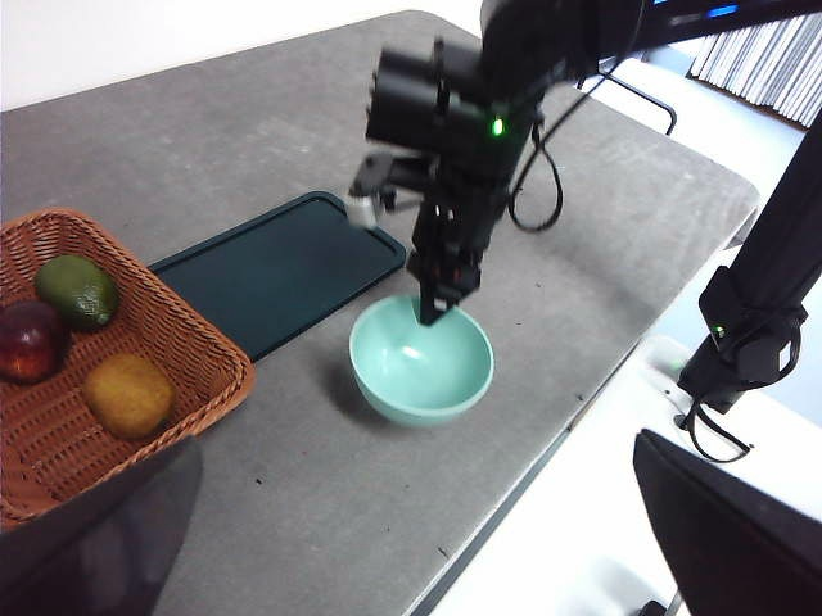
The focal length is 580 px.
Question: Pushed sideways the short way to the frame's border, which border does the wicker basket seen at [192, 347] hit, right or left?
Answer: left

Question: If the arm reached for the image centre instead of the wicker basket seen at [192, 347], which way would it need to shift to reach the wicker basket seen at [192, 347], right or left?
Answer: left

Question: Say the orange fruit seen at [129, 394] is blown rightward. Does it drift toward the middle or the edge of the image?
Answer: the middle

